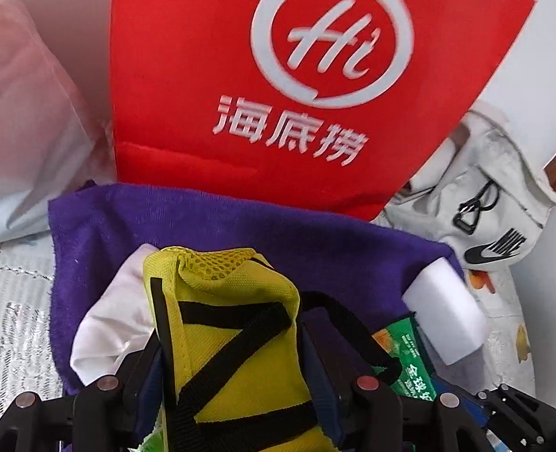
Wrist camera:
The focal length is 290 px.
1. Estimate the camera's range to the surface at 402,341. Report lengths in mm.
Maybe 181 mm.
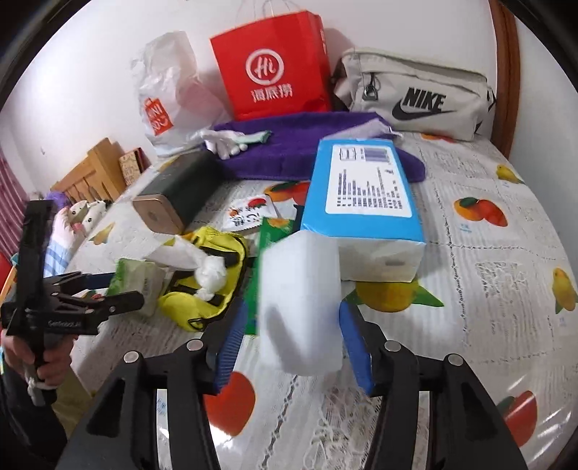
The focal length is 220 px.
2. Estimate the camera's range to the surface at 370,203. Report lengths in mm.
Maybe 156 mm.
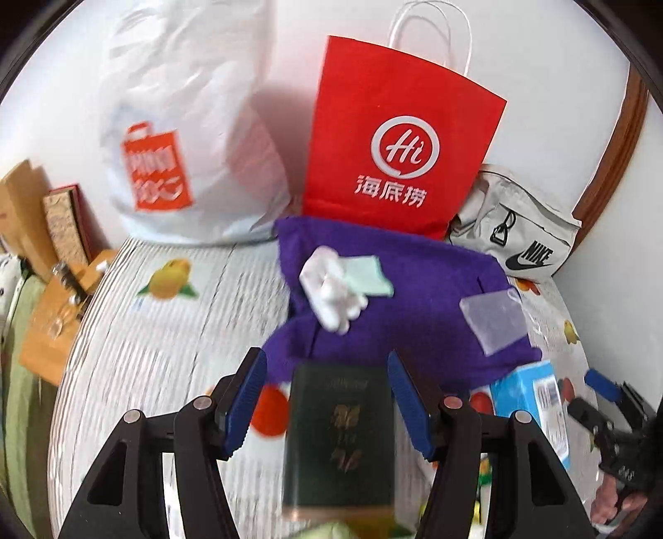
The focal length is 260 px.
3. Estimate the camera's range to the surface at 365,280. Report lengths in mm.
Maybe 304 mm.
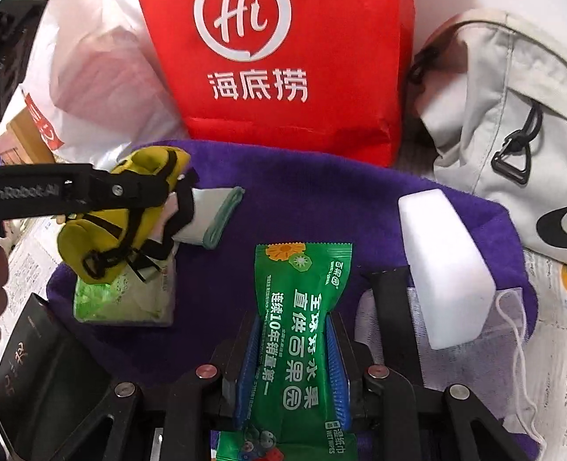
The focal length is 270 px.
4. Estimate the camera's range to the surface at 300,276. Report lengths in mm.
Maybe 130 mm.
